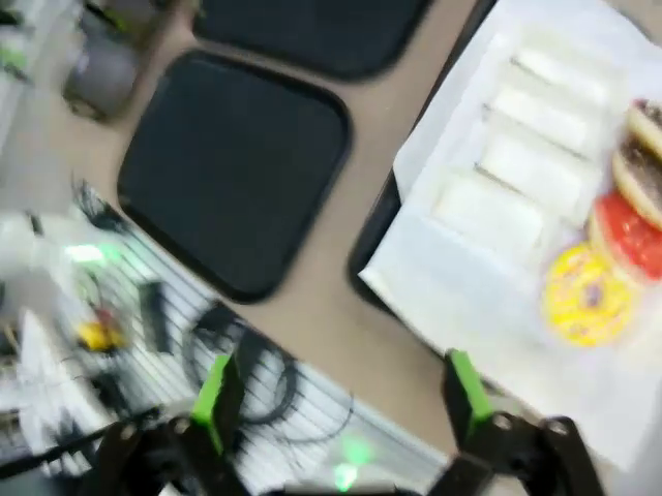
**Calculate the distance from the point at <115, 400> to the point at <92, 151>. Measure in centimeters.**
51 centimeters.

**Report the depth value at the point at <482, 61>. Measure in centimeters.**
25 centimeters.

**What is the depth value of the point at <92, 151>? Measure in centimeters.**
46 centimeters.

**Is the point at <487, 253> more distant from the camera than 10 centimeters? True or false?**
True.

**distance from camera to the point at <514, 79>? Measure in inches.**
9 inches.

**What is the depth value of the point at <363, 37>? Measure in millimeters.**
304 millimeters.

